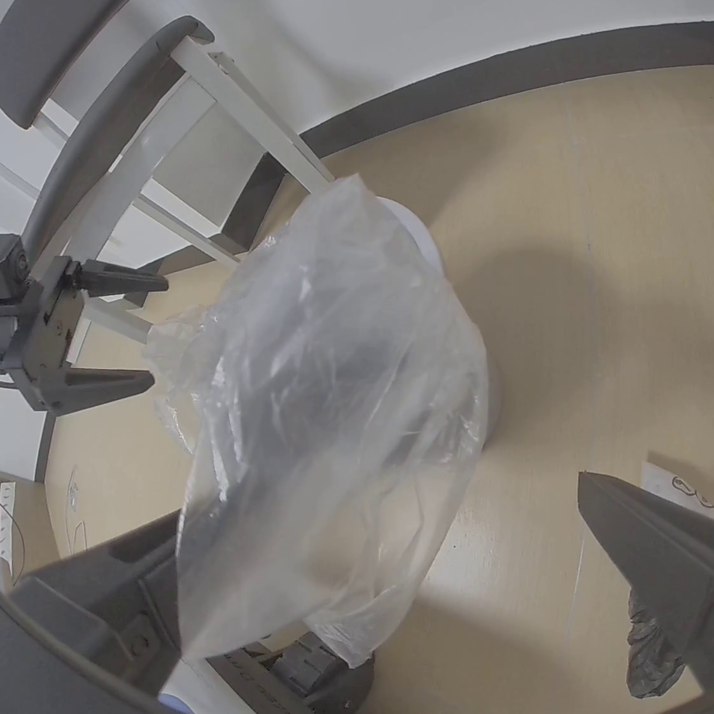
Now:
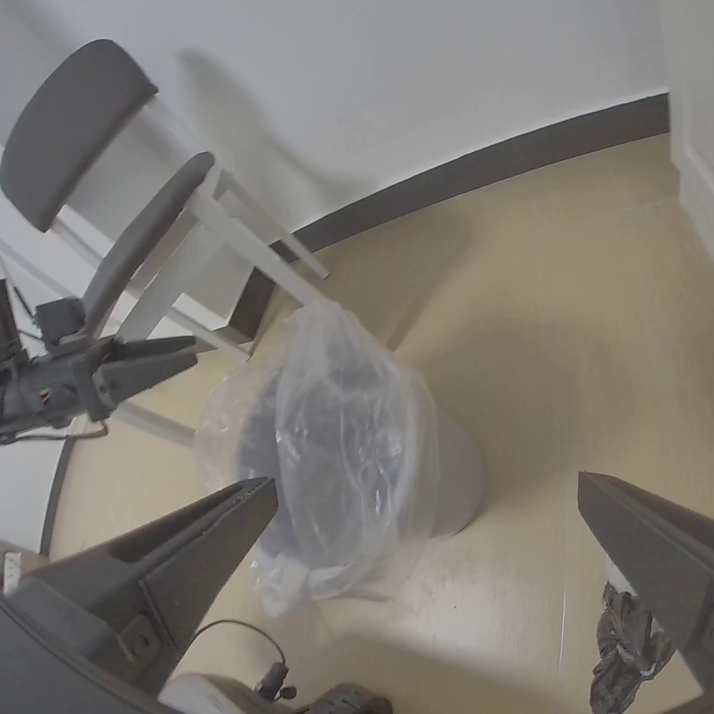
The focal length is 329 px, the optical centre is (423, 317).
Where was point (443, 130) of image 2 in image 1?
[475, 25]
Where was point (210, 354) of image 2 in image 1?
[201, 267]
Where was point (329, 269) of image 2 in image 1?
[335, 174]
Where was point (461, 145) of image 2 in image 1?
[493, 44]
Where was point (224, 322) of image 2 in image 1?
[218, 230]
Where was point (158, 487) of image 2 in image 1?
[144, 407]
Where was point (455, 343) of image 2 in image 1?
[473, 252]
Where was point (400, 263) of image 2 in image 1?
[414, 167]
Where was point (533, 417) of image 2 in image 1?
[560, 337]
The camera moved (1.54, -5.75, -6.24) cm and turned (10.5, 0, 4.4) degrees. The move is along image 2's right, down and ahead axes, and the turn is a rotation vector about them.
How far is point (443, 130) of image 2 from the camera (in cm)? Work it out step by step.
In image 1: (475, 25)
Lens distortion: too large to triangulate
Depth by eye: about 63.7 cm
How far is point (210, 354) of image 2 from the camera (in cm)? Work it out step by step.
In image 1: (201, 267)
Lens distortion: too large to triangulate
Depth by eye: about 100.1 cm
